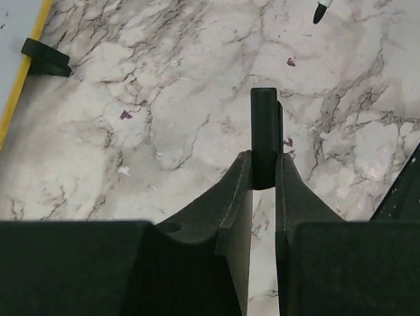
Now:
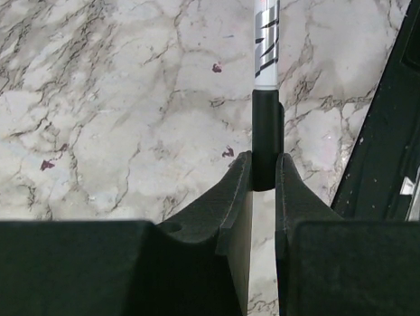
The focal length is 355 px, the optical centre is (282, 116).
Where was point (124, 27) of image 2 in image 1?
[214, 6]
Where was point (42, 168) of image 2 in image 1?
[122, 117]
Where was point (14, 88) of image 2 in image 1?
[110, 40]
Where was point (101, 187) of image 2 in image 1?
[169, 147]
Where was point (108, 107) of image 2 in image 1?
[188, 75]
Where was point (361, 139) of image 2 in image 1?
[413, 159]
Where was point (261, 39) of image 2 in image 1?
moved
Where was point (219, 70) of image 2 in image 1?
[293, 64]
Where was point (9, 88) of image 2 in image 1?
[106, 39]
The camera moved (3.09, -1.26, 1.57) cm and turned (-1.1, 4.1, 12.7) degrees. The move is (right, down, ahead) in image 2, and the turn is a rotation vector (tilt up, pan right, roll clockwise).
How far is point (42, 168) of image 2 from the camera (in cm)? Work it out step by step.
Match in image 1: (122, 117)
Lens distortion: small
Corrected for the turn = (122, 117) rotated by (1.1, -4.1, -12.7) degrees = (94, 149)
Shift in x = 94 - 42 = 52 px
Pixels from centre = 94 - 282 = -188 px
Depth = (focal length * move right - pixels from centre * move ahead) / shift = (355 * 3.09 - (-188) * 1.57) / 52 = (1096.95 - (-295.16)) / 52 = 1392.11 / 52 = 26.8 cm
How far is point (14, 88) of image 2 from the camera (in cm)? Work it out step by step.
Match in image 1: (110, 40)
Lens distortion: too large to triangulate
Depth: about 28.2 cm
